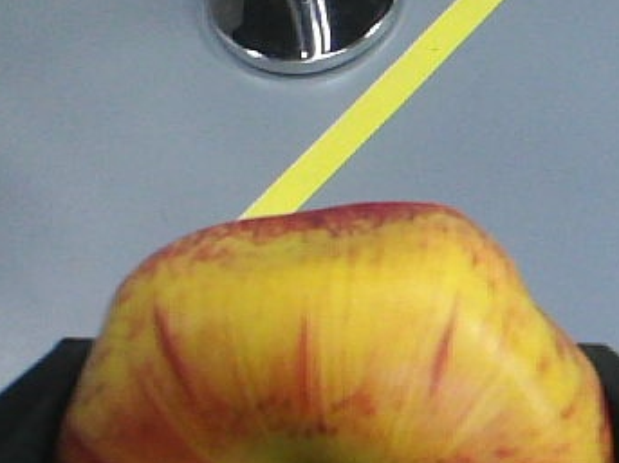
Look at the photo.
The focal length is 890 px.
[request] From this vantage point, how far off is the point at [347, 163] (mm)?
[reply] 1261 mm
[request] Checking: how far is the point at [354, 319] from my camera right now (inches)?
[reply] 3.7 in
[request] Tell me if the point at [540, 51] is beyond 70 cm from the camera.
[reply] Yes
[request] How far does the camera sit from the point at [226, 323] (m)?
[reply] 0.096 m
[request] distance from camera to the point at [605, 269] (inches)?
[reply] 44.8 in
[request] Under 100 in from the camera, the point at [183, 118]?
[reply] Yes
